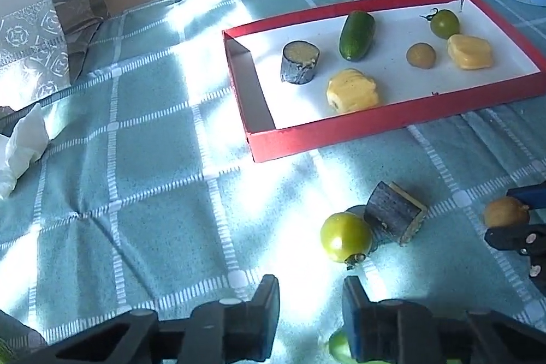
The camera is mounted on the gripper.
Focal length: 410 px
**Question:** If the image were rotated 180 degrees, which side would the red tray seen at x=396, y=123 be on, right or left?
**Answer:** left

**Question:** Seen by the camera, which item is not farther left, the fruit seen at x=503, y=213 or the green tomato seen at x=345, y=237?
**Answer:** the fruit

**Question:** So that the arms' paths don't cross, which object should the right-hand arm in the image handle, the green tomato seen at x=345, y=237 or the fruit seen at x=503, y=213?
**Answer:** the fruit

